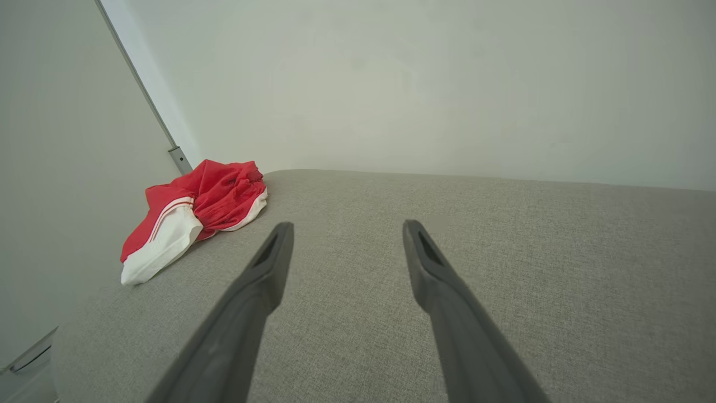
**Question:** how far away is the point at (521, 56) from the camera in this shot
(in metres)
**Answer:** Somewhere near 0.413 metres.

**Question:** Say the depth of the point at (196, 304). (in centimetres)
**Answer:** Estimated at 28.9 centimetres.

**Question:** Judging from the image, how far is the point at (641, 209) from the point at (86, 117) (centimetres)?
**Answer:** Roughly 122.5 centimetres.

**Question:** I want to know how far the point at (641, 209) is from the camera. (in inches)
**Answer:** About 10.3 inches.

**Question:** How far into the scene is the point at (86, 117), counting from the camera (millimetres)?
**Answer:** I'd estimate 769 millimetres.

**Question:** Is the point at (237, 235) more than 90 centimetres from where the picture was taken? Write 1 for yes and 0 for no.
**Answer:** 0

